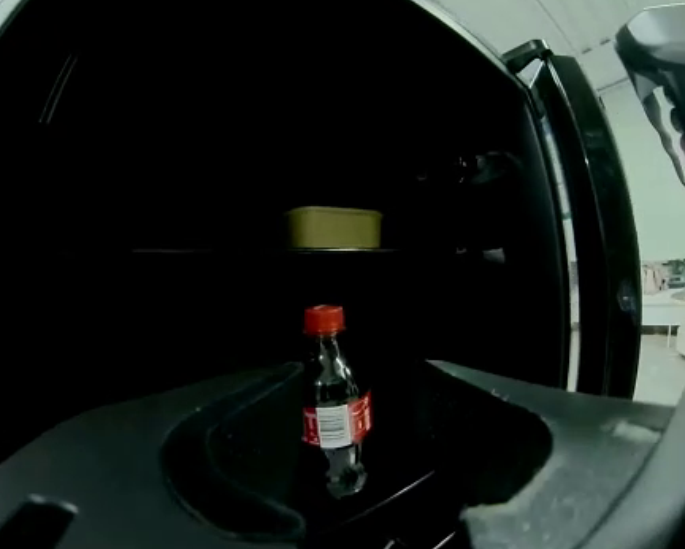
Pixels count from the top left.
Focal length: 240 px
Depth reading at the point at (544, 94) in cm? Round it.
13cm
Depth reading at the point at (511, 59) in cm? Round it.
12cm
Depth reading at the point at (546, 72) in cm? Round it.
12cm
